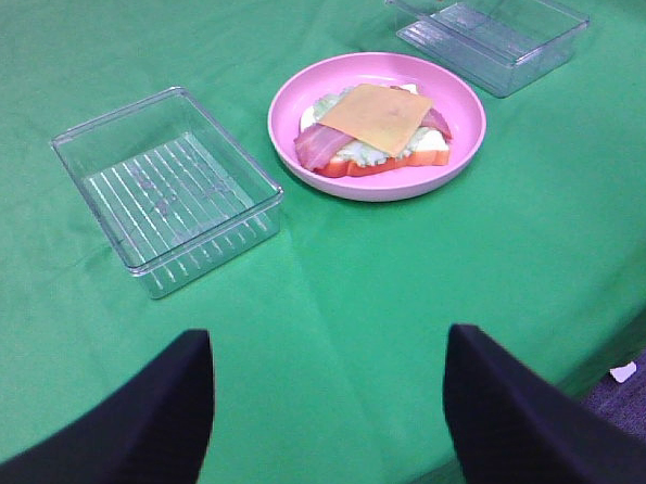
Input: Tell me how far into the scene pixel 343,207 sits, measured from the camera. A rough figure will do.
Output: That's 49 cm.
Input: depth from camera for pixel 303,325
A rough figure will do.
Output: 41 cm or so.
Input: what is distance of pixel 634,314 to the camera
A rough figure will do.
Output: Estimated at 43 cm.
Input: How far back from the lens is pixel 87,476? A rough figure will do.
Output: Around 7 cm.
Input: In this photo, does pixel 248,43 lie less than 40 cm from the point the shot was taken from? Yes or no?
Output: no
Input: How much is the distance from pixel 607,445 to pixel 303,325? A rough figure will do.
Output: It's about 35 cm.
